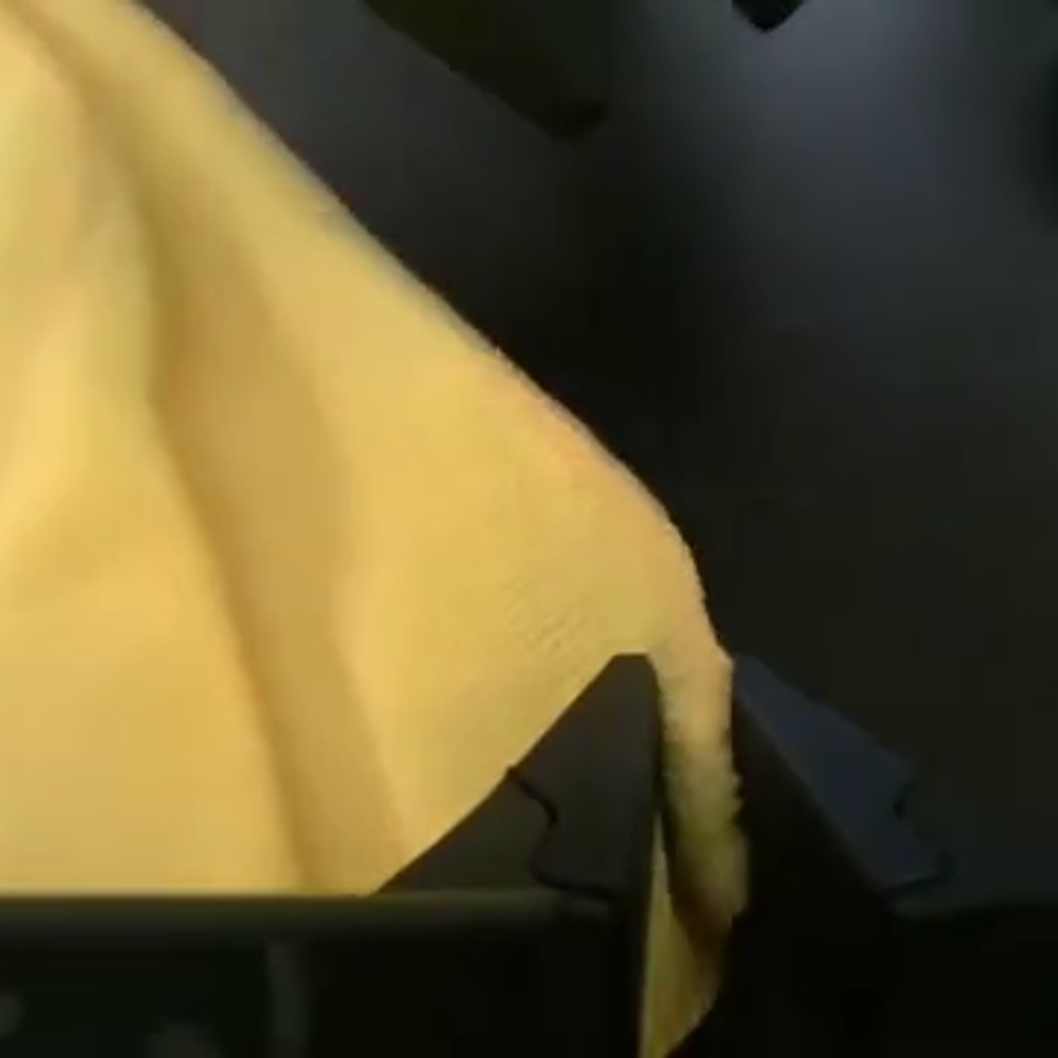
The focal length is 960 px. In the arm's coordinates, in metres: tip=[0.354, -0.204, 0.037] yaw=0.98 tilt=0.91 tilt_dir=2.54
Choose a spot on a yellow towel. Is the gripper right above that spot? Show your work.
Yellow towel: at (92, 504)
Where the gripper would land: (663, 802)
Offset right in the picture ≈ -0.086 m
Offset up in the picture ≈ 0.036 m
Picture right, in the arm's axes = (cos(yaw), sin(yaw)) = (cos(0.98), sin(0.98)) = (0.557, 0.830)
Picture up, in the arm's axes = (-sin(yaw), cos(yaw)) = (-0.830, 0.557)
Move = offset right × picture right + offset up × picture up = -0.086 × (0.557, 0.830) + 0.036 × (-0.830, 0.557) = (-0.078, -0.051) m
Target = tip + move = (0.354, -0.204) + (-0.078, -0.051) = (0.276, -0.255) m
Length of the move = √((-0.078)² + (-0.051)²) = 0.093 m
Lined up (within 0.02 m)? 0.093 ≥ 0.02, so no
